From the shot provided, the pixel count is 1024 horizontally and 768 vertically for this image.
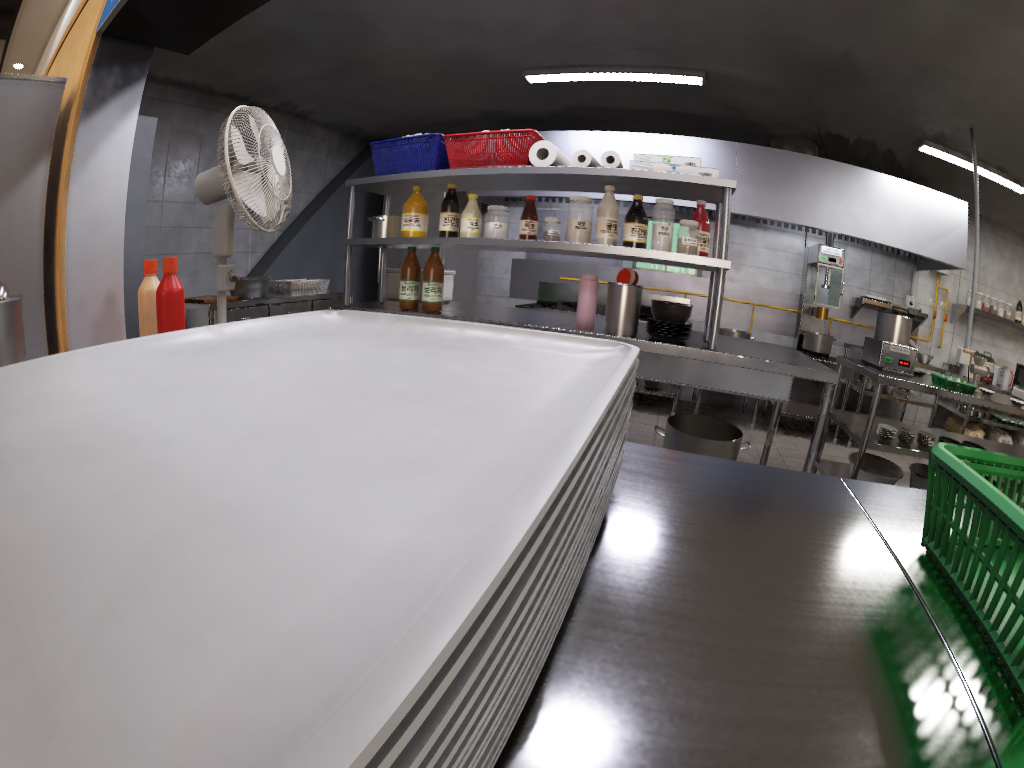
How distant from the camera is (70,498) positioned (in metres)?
0.082

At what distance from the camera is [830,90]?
1766mm

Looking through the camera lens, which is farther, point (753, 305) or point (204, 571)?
point (753, 305)

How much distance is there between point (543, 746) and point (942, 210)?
4.239 meters

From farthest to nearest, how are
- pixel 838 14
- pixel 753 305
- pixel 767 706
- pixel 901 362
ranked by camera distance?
pixel 753 305 > pixel 901 362 > pixel 838 14 > pixel 767 706

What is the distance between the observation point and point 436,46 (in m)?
2.148

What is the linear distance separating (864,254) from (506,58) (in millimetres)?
3644

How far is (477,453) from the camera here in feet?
0.518

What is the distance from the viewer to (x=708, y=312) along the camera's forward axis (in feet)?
5.228

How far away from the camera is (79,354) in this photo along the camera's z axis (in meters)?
0.208

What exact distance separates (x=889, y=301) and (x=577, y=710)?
4800 millimetres

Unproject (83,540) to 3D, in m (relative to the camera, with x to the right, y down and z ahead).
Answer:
(-0.112, 0.041, 0.069)

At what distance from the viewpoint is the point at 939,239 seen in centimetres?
212.8

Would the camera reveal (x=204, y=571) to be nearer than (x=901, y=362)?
Yes

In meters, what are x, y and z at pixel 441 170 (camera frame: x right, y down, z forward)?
(-0.281, -0.851, 1.575)

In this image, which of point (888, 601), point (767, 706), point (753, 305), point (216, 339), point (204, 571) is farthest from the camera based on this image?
point (753, 305)

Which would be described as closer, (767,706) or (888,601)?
(767,706)

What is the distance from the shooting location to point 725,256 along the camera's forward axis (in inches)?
50.81

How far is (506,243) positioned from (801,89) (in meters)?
2.358

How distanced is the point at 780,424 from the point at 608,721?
417.4 cm

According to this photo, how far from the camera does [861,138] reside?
2.220 m

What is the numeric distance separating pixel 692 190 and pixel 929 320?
12.764 feet

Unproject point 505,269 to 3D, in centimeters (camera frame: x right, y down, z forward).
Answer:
(-6.9, -121.0, 448.9)
